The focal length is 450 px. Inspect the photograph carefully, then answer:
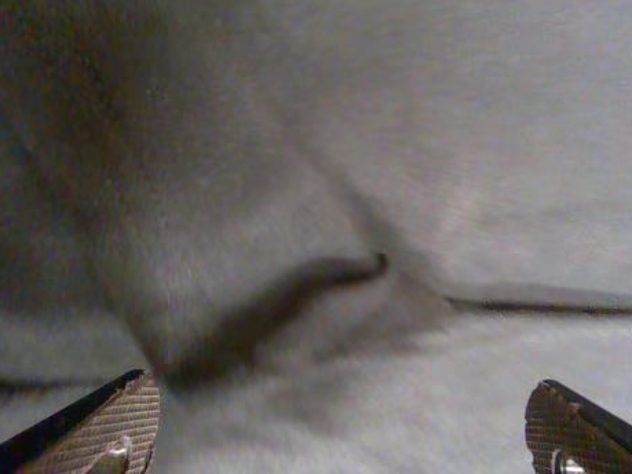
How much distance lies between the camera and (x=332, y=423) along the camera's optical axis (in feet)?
0.498

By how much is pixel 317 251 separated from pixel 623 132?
11.2cm

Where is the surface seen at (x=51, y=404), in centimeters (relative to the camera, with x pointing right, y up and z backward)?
(-6.9, -4.4, -12.1)

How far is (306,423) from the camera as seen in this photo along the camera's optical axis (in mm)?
149

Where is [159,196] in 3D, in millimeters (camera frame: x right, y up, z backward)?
(-38, 10, -110)

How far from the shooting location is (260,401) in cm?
14.0

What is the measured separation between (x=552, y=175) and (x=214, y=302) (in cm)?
11.4

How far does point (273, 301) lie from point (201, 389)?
0.034 metres

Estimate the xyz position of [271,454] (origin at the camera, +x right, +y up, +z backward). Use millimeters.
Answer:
(-14, -72, -149)

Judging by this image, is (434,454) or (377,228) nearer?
(377,228)

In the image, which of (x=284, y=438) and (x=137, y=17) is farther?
(x=284, y=438)

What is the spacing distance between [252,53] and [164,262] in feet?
0.183

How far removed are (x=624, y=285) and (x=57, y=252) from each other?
0.196m

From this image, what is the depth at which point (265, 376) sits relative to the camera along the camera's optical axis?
137 mm

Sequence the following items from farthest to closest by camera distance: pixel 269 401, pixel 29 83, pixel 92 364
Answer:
pixel 269 401, pixel 92 364, pixel 29 83

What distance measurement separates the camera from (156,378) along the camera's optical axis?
12.7cm

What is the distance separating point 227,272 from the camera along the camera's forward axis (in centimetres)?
12.2

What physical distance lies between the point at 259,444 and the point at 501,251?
0.102 meters

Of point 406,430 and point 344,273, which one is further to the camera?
point 406,430

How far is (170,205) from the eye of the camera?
0.112 m

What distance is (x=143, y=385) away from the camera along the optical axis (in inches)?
3.67

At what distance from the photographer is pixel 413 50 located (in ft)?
0.377

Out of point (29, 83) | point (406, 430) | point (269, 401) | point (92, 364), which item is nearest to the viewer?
point (29, 83)
